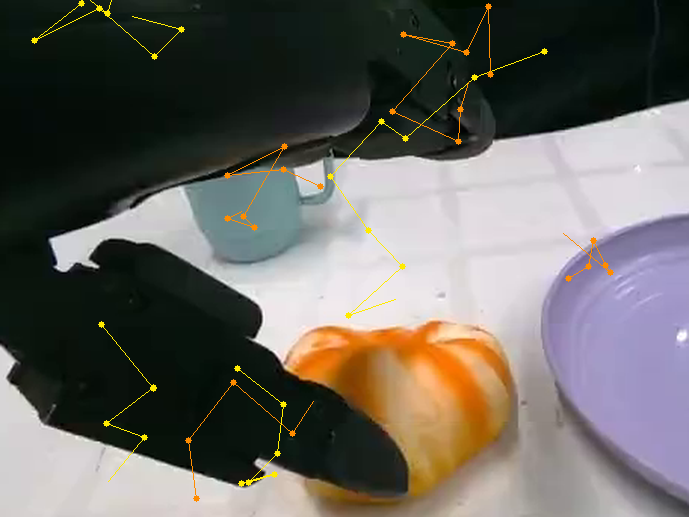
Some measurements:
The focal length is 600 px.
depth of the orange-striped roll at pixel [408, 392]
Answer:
About 22.2cm
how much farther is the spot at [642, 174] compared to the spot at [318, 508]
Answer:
About 18.2cm
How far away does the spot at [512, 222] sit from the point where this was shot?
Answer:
About 39.5cm
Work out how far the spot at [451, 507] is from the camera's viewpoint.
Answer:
About 22.5cm
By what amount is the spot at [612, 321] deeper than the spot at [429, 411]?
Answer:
About 6.5cm
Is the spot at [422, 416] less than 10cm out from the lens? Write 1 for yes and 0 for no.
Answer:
0
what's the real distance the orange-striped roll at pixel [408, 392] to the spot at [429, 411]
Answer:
About 1.1cm
